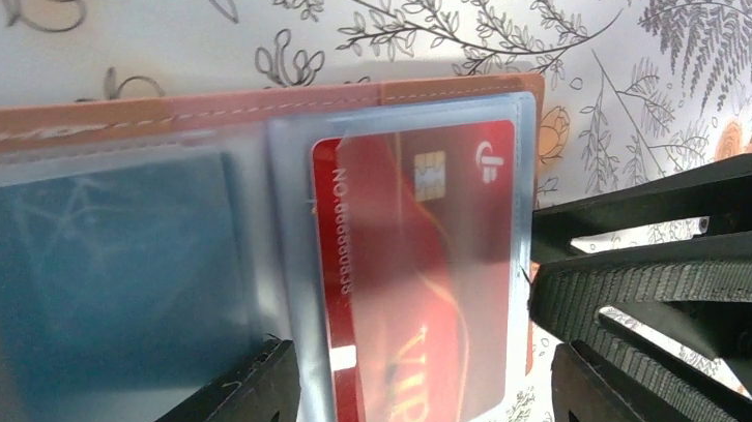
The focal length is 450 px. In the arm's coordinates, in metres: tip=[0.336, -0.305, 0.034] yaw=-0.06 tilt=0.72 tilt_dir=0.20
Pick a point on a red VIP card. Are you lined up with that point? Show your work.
Red VIP card: at (414, 187)
Where the gripper would land if lowered straight down: (390, 338)
Gap right in the picture: about 0.008 m
Gap up in the picture: about 0.036 m
Picture right, in the arm's axes = (cos(yaw), sin(yaw)) = (cos(-0.06), sin(-0.06)) = (0.998, -0.060)
Picture up, in the arm's axes = (-sin(yaw), cos(yaw)) = (0.060, 0.998)
Move = gap right * picture right + gap up * picture up = 0.008 * (0.998, -0.060) + 0.036 * (0.060, 0.998) = (0.010, 0.035) m
New position = tip + move = (0.336, -0.305) + (0.010, 0.035) = (0.346, -0.270) m
Distance to move = sqrt(0.010^2 + 0.035^2) = 0.036 m
Lined up (within 0.02 m)? 0.036 >= 0.02, so no
